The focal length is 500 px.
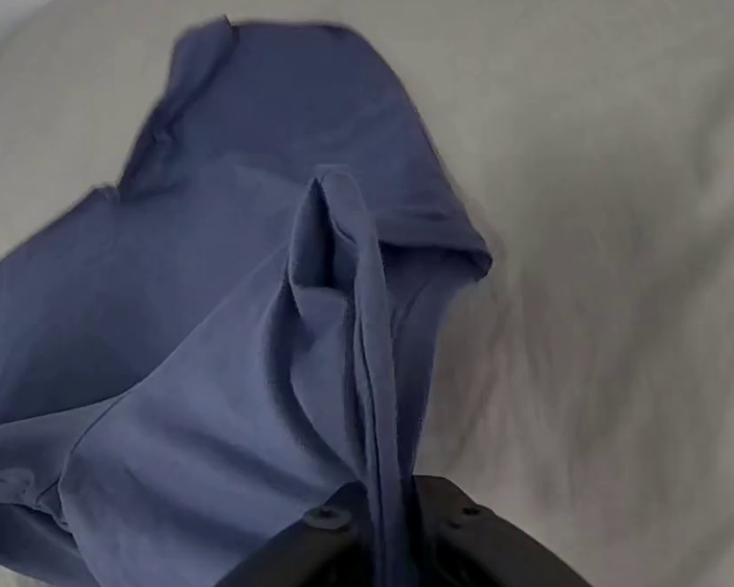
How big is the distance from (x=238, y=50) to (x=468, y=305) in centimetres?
27.3

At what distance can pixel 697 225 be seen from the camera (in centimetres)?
20.9

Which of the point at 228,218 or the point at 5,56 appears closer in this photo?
the point at 228,218

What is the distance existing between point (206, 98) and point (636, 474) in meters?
0.376

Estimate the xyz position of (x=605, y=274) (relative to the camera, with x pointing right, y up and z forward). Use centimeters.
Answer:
(11.4, 0.8, 22.3)

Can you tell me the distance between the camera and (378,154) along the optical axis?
0.961 feet

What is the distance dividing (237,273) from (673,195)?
0.828 feet

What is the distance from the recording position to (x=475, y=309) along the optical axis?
245 mm

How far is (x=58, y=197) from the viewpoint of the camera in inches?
17.93

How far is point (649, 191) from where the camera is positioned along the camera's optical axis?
0.225 metres

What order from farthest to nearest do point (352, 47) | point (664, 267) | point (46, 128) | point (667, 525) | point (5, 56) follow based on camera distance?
point (5, 56) > point (46, 128) > point (352, 47) > point (664, 267) > point (667, 525)

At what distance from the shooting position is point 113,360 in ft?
1.081

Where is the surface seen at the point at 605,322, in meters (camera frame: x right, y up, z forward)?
(0.110, -0.014, 0.215)

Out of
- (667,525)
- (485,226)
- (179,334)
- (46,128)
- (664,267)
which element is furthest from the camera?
(46,128)

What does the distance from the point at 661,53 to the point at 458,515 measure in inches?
11.45

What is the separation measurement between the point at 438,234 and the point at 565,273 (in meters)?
0.066

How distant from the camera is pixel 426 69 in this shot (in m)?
0.312

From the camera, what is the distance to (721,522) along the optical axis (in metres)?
0.163

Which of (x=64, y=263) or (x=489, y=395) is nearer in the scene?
(x=489, y=395)

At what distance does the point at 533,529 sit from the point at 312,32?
357mm

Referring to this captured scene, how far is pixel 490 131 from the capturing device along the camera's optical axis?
27.6 centimetres

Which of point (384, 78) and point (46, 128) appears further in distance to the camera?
point (46, 128)

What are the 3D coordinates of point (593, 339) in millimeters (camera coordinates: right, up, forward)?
(104, -22, 215)
